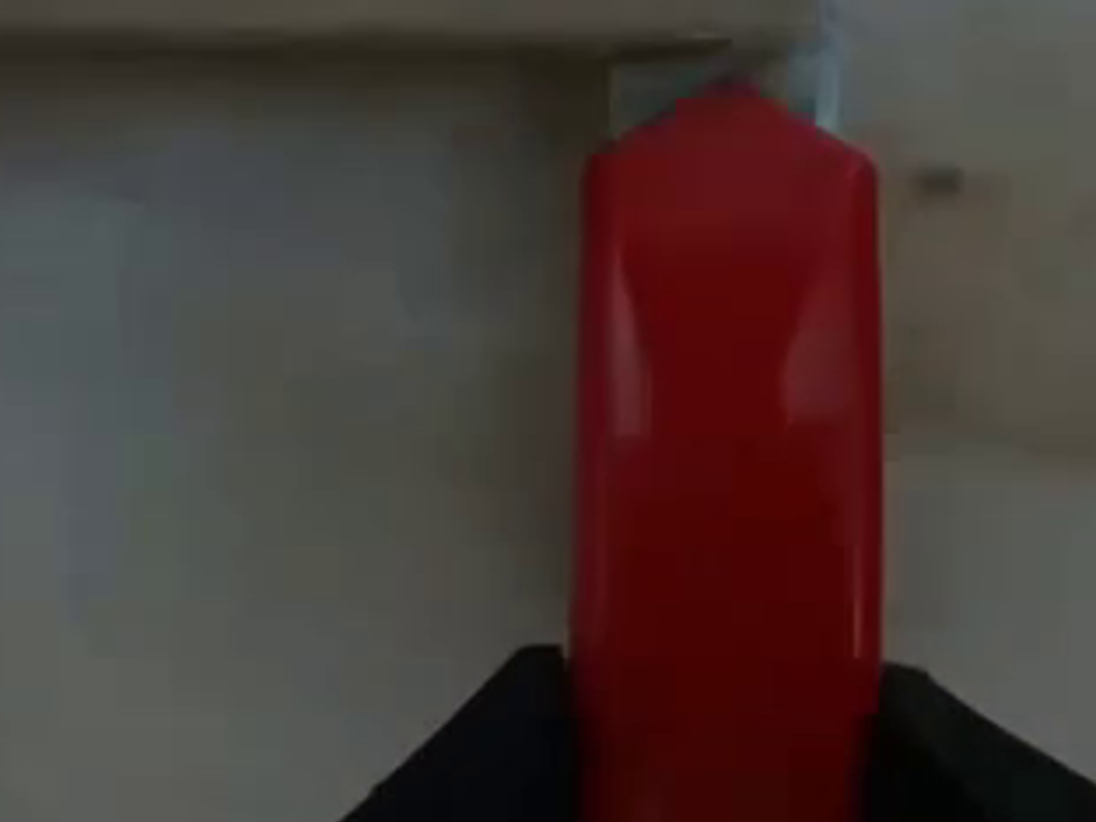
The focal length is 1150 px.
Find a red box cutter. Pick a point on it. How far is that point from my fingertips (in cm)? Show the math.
Where the fingertips would meet: at (741, 702), depth ≈ 10.9 cm
Red box cutter: at (733, 456), depth ≈ 9.2 cm
Ahead = object depth − fingertip depth = 9.2 − 10.9 = -1.7 cm
Right of the fingertips ≈ -0.2 cm
Down from the fingertips ≈ -2.3 cm
Straight-line distance = √(ahead² + right² + down²) = √((-1.7)² + (-0.2)² + (-2.3)²) = 2.9 cm
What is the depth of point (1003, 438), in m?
0.12
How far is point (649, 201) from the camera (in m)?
0.09
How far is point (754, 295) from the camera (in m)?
0.09
